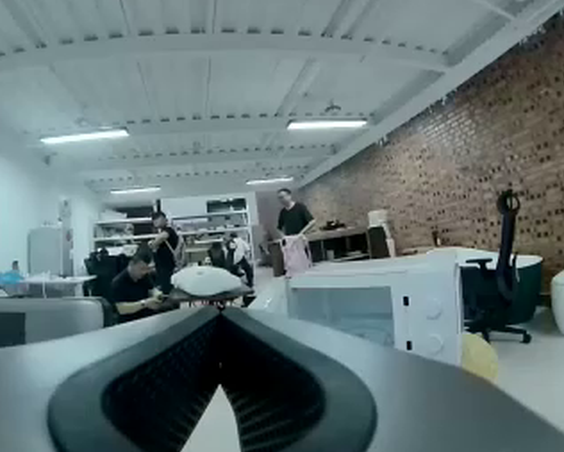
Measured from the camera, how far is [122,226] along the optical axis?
413.0 centimetres

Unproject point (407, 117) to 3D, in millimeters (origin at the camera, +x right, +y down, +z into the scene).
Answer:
(1881, -1516, 3667)

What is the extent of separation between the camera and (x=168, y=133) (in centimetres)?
351.7

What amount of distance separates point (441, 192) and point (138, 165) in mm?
4514

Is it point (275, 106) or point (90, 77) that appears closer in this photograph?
point (90, 77)

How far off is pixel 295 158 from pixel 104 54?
3.52m

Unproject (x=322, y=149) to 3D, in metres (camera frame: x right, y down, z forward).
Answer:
(0.773, -1.407, 4.929)

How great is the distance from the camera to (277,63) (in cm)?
268.1

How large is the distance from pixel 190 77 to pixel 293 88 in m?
1.37

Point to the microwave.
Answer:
(391, 304)

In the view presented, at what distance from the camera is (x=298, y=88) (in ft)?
10.66

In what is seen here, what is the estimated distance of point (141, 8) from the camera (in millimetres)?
1528

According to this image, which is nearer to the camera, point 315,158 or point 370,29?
point 370,29

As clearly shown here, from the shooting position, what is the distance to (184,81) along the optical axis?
266.4 centimetres

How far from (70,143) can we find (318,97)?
390.6 cm

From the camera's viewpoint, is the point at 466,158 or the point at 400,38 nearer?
the point at 400,38

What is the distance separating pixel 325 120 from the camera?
139.76 inches

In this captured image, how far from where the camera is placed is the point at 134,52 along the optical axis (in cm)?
180.0
